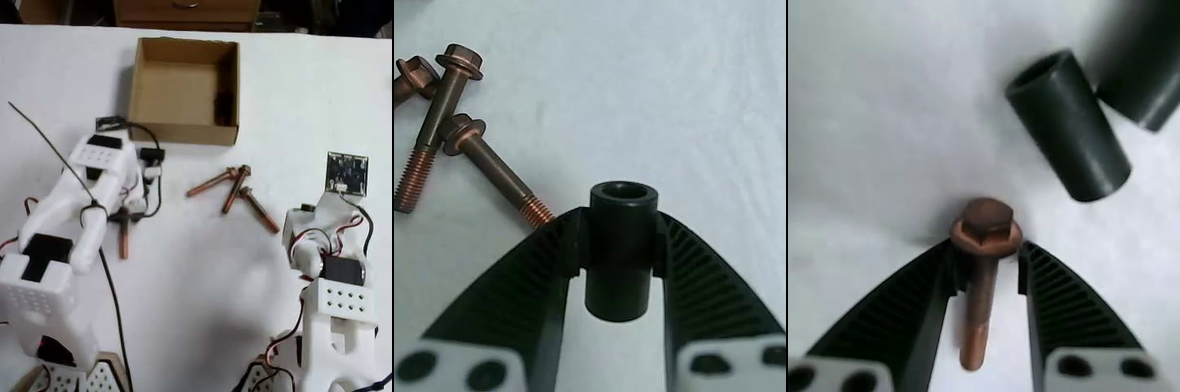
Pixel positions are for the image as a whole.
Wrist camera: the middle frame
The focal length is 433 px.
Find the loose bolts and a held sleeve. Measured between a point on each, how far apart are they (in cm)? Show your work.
Loose bolts: pixel (432, 131), depth ≈ 18.4 cm
Held sleeve: pixel (623, 257), depth ≈ 12.6 cm
Offset across the image ≈ 9.1 cm
Depth offset = 18.4 − 12.6 = 5.8 cm
Distance = √(offset across the image² + depth offset²) = √(9.1² + 5.8²) = 10.8 cm
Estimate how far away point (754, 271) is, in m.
0.179
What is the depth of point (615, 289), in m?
0.129
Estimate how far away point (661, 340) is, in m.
0.173
